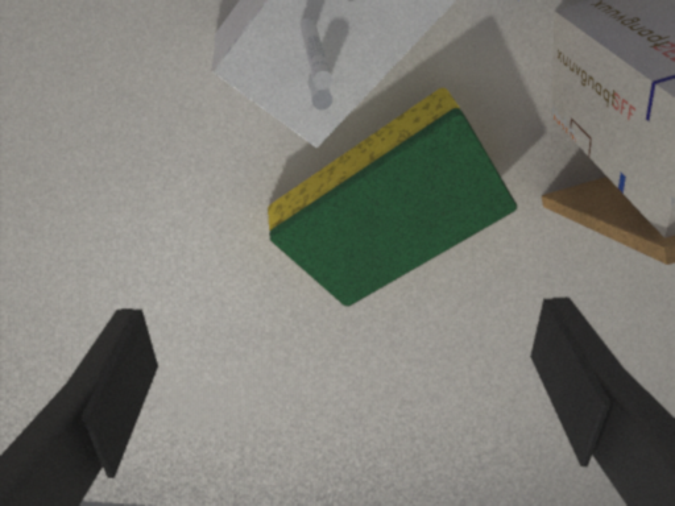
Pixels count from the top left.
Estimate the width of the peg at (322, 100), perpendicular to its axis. About 0.7 centimeters.
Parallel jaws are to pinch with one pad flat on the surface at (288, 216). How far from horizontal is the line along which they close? About 2 degrees.
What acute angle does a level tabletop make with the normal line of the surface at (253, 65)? About 90 degrees.
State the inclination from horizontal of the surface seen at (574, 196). About 62 degrees.
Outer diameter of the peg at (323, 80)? About 0.5 centimeters.
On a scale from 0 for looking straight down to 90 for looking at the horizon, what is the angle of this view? About 43 degrees.
